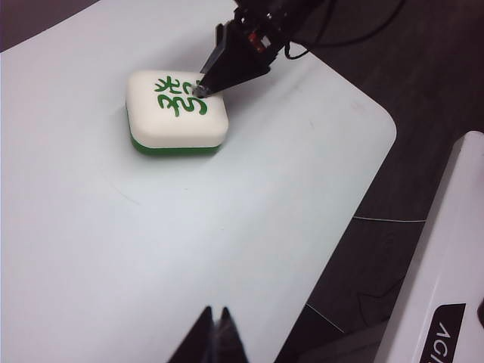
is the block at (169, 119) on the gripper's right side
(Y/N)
N
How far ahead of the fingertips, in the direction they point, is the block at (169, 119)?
Estimated 27.7 centimeters.
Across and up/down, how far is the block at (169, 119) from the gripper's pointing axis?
It's 7.5 centimeters to the left and 3.5 centimeters down in the gripper's frame.
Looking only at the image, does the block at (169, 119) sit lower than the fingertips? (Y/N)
N.
